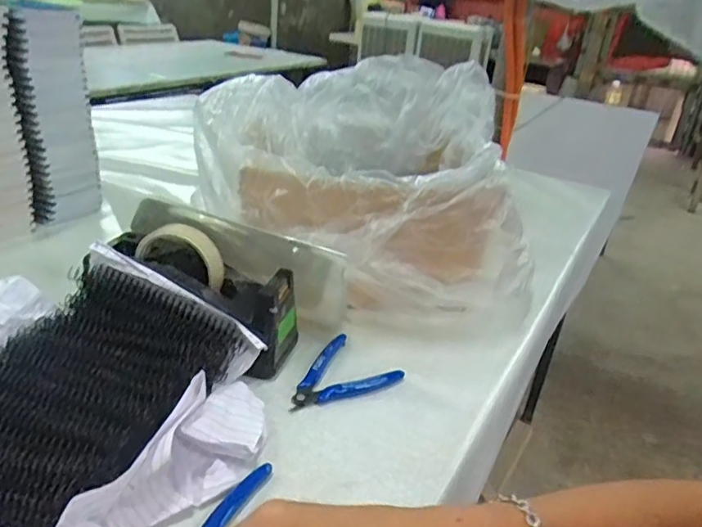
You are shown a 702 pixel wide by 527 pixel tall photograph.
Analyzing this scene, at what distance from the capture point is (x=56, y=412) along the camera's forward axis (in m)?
0.418

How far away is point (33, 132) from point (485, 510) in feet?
2.334

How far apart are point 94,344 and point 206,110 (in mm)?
289

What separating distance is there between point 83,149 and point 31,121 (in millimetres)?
83

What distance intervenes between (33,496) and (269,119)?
0.424 meters

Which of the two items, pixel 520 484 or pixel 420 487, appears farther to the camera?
pixel 520 484

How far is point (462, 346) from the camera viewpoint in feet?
2.019

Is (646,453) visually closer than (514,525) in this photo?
No

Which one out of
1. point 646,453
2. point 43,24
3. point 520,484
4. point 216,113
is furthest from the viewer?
point 646,453

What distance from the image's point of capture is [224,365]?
1.696 feet

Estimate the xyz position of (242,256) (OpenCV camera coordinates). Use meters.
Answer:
(-0.108, -0.007, 0.571)

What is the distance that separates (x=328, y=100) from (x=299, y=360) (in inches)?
14.97

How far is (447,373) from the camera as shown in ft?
1.902

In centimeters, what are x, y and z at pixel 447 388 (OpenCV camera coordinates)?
(9.4, 12.2, 55.7)

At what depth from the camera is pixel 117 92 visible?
2108 mm

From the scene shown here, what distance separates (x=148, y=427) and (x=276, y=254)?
20.3 centimetres

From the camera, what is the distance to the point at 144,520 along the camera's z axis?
0.390m

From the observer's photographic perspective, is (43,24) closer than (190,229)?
No

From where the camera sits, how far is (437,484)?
0.451 metres

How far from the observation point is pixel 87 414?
418 millimetres

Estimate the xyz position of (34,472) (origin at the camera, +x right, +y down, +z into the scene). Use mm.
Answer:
(-204, 135, 369)

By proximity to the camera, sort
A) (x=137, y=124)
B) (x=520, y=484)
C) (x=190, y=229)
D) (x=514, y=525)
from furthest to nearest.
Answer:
(x=520, y=484) > (x=137, y=124) > (x=190, y=229) > (x=514, y=525)

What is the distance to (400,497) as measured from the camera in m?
0.438
